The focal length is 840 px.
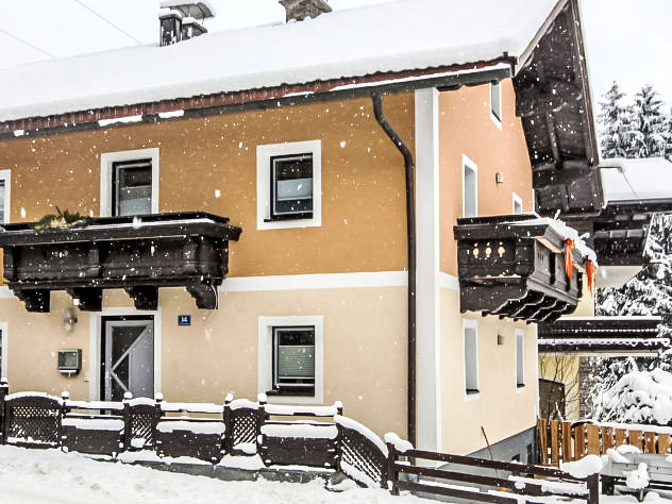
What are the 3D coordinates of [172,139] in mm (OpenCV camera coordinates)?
(-2804, -1926, 14273)

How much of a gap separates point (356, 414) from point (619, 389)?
1943 centimetres

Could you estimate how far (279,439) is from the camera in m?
11.6

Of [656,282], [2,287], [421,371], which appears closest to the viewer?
[421,371]

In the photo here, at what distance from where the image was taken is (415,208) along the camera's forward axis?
12562 mm

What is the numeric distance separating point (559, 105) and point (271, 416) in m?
9.71

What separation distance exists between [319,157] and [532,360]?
9528 mm

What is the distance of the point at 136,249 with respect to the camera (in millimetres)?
13203

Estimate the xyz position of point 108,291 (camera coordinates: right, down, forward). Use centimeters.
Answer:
(-398, 69, 1438)

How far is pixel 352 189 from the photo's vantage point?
12978 millimetres

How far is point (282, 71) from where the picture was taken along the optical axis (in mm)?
12297

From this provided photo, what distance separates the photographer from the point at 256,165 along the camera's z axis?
13.5 m

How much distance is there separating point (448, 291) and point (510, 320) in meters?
5.10

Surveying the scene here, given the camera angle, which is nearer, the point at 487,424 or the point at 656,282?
the point at 487,424

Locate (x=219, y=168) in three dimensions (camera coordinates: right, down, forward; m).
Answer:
(-1.94, -1.39, 13.85)

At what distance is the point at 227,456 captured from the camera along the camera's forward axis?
38.9 ft

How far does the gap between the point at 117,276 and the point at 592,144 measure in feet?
36.8

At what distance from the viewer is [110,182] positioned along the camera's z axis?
48.0 feet

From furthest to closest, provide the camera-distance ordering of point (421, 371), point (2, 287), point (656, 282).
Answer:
1. point (656, 282)
2. point (2, 287)
3. point (421, 371)

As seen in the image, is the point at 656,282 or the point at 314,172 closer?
the point at 314,172

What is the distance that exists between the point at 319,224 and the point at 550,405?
15759 millimetres

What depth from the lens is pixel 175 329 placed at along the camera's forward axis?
13.9 metres
